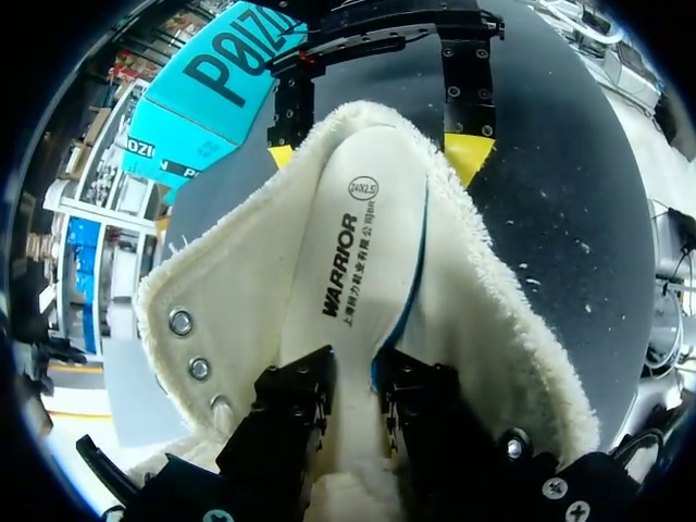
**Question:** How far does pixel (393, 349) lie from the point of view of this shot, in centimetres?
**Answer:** around 9.8 centimetres

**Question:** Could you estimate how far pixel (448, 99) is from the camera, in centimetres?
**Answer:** around 7.3 centimetres

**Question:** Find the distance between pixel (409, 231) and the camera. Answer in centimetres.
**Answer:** around 9.6 centimetres

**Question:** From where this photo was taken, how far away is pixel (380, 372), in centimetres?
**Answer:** around 9.5 centimetres

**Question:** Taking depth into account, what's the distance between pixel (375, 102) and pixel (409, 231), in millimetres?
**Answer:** around 121 millimetres

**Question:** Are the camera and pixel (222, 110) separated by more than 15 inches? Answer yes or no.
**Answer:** no

